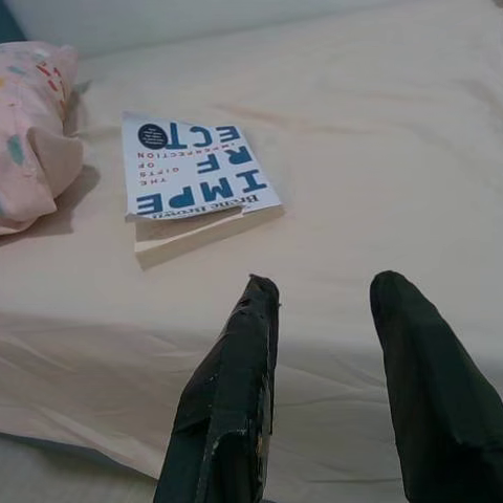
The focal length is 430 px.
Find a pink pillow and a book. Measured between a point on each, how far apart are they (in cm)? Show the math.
Pink pillow: pixel (1, 136), depth ≈ 43.9 cm
Book: pixel (195, 173), depth ≈ 46.1 cm
Offset across the image ≈ 19.8 cm
Depth offset = 46.1 - 43.9 = 2.2 cm
Straight-line distance = √(offset across the image² + depth offset²) = √(19.8² + 2.2²) = 19.9 cm
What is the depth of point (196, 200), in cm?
41.8
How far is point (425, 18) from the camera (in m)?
0.77
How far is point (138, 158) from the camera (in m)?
0.47
